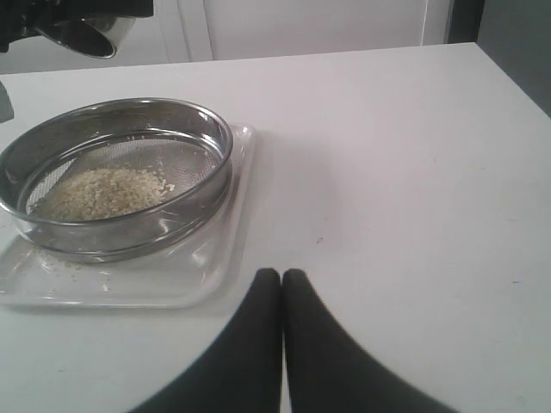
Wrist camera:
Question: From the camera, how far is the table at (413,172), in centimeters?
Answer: around 41.0 centimeters

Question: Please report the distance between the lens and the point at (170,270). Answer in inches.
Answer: around 13.1 inches

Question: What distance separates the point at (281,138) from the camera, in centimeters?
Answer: around 47.5 centimeters

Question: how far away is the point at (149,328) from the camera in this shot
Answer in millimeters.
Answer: around 292 millimeters

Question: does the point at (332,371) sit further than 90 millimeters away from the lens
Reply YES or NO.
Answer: NO

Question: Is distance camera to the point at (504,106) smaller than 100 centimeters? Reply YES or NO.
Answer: YES

